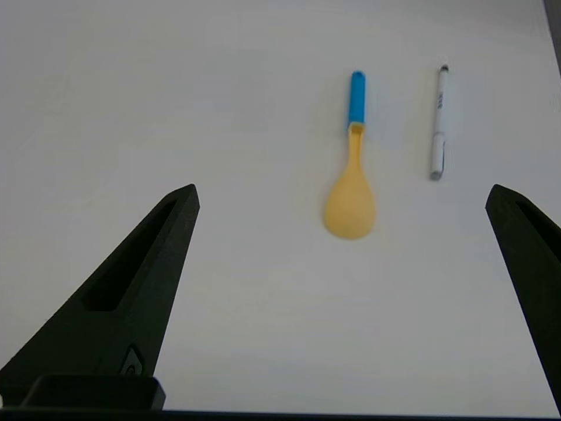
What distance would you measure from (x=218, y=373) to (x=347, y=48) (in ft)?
1.247

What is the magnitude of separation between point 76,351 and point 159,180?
0.302m

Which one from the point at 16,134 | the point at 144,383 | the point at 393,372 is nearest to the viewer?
the point at 144,383

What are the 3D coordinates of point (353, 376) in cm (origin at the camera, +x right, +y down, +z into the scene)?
(5.7, 12.9, 28.9)

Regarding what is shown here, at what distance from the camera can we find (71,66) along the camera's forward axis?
1.374 ft

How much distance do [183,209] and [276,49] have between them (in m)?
0.379

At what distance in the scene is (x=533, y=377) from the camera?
28.8 centimetres

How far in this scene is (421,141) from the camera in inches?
15.43

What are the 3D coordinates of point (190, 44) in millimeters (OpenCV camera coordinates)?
(-103, -191, 441)

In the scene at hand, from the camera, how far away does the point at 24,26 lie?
443 mm

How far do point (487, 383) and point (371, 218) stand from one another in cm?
16.4

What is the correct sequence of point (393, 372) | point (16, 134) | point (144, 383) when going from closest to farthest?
1. point (144, 383)
2. point (393, 372)
3. point (16, 134)

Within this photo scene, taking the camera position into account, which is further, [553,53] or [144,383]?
[553,53]

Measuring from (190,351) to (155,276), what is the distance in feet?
0.731

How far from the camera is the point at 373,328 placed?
0.306 metres

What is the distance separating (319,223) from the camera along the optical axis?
0.346m

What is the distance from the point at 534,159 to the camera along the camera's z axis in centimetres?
38.7

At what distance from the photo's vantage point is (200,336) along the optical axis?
300 mm

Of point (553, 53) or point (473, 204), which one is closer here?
point (473, 204)

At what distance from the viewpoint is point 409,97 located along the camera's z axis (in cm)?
41.9

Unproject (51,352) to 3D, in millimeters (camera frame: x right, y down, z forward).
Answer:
(-42, 26, 72)

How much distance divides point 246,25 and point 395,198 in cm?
28.0

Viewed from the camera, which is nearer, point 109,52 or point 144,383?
point 144,383
